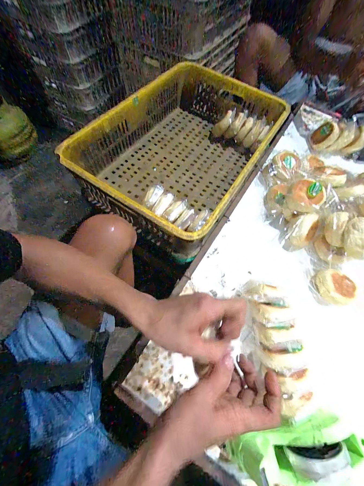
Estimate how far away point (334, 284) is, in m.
0.446
